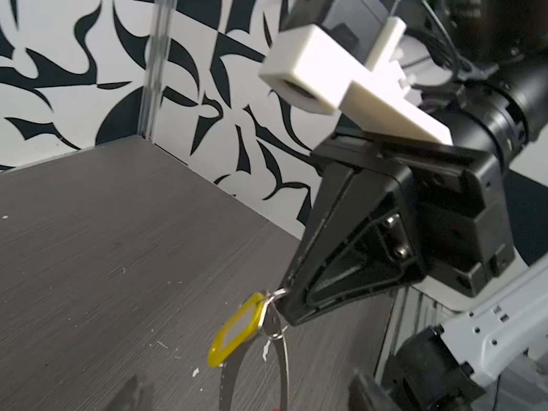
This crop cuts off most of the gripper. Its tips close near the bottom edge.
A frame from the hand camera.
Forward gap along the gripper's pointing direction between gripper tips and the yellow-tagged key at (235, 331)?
6.9 cm
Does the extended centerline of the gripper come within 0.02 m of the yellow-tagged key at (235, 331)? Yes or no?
no
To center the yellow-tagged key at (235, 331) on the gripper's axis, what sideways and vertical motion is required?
left 0.4 cm and down 4.9 cm
